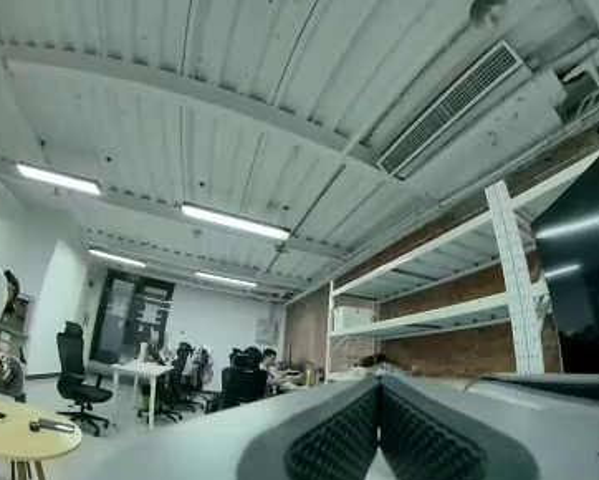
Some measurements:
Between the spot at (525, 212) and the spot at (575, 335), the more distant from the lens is the spot at (525, 212).
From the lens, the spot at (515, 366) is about 1.05 meters away.
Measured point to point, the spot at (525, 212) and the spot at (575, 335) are 0.61 meters apart.
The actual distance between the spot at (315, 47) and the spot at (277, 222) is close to 2.34 meters.
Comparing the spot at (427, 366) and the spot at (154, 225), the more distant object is the spot at (154, 225).
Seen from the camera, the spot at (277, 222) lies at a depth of 3.47 meters.
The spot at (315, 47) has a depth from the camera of 1.37 meters.
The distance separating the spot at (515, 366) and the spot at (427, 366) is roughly 0.83 meters.
